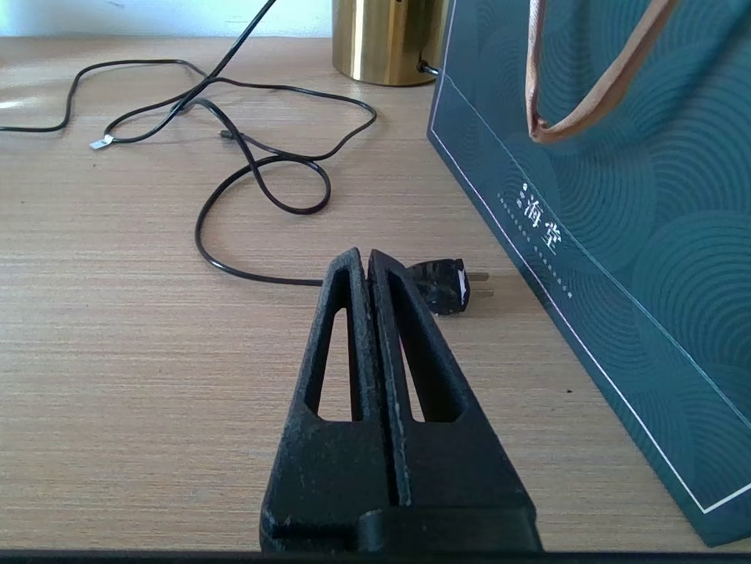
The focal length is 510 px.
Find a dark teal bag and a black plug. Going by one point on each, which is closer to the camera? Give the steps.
Dark teal bag: pixel (649, 236), depth ≈ 20.9 cm
Black plug: pixel (442, 285), depth ≈ 28.5 cm
Depths: 20.9 < 28.5
Closer: dark teal bag
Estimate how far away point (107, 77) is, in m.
0.49
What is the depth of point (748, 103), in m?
0.16
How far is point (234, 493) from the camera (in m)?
0.22
